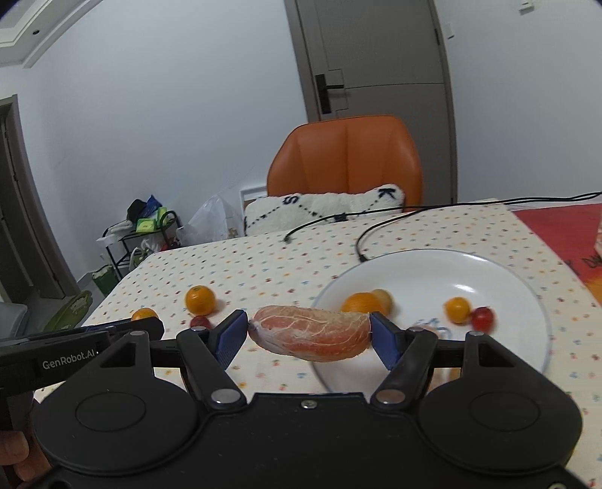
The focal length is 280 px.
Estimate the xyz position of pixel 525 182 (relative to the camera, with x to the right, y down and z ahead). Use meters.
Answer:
(0.875, -0.266, 0.865)

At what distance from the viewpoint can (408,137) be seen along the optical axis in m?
0.681

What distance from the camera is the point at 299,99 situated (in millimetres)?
1434

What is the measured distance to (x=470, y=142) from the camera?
4.173ft

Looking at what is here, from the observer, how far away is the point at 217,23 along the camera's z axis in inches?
47.19

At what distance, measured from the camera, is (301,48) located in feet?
4.167

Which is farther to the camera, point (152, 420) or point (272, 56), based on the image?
point (272, 56)

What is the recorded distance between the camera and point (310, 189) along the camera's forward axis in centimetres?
85.8

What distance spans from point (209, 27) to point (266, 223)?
4.600ft

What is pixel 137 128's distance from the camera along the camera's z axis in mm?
1508

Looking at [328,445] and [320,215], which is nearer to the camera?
[328,445]

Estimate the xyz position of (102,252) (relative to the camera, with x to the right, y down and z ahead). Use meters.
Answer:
(-1.573, 0.027, 1.722)

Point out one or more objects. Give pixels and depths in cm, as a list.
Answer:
- little red fruit (482,318): 20.1 cm
- white plate (527,301): 18.7 cm
- tiny yellow-orange fruit (456,309): 22.1 cm

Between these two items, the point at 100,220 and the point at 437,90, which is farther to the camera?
the point at 100,220

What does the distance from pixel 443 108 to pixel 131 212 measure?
209.6 centimetres

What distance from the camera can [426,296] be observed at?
262 mm

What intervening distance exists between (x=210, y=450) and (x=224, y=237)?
62.15 inches

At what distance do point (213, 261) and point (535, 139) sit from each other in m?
1.121
